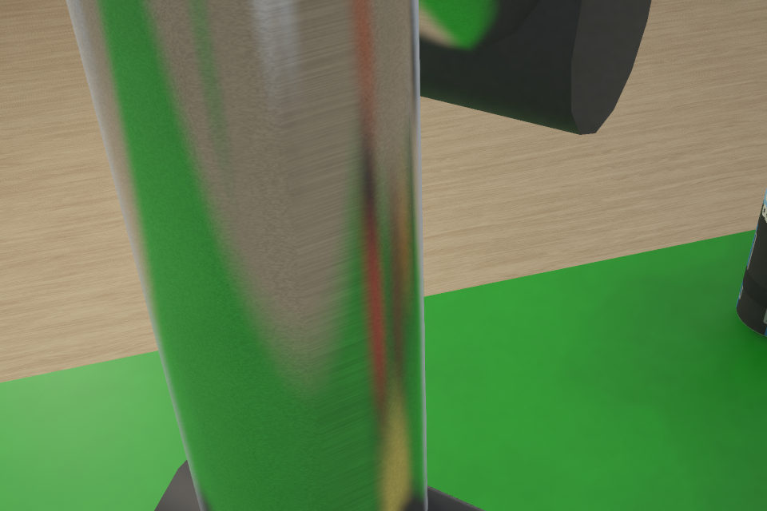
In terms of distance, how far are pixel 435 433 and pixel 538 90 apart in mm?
266

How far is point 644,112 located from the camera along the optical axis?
2.184m

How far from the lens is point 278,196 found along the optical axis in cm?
20.7

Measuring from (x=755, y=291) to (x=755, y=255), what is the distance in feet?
0.082

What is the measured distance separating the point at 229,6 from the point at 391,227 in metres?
0.074

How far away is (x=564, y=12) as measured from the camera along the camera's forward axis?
0.340m

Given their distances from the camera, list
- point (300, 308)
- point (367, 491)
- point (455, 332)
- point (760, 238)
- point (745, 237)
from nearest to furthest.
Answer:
point (300, 308) → point (367, 491) → point (760, 238) → point (455, 332) → point (745, 237)

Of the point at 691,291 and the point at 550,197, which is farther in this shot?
the point at 550,197

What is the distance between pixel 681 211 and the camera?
1.854 metres

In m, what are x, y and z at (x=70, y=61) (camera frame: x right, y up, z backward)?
(-0.840, 0.521, -2.498)

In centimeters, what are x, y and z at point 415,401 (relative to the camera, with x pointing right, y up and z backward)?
(1.0, -4.4, -28.1)

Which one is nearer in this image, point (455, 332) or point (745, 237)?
point (455, 332)

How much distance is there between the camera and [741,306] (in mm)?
630

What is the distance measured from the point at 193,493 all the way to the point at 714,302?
17.13 inches

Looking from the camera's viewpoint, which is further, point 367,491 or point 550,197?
point 550,197

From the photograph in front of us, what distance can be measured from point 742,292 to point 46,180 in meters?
1.708

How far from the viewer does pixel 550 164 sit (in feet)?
6.593

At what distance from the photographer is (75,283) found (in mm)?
1726

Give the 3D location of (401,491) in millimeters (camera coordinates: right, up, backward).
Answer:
(6, -75, -296)

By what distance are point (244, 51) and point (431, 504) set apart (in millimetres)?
214

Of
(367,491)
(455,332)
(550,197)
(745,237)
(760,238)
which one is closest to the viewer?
(367,491)

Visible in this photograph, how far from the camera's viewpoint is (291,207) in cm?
20.9

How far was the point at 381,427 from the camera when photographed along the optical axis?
0.879 ft
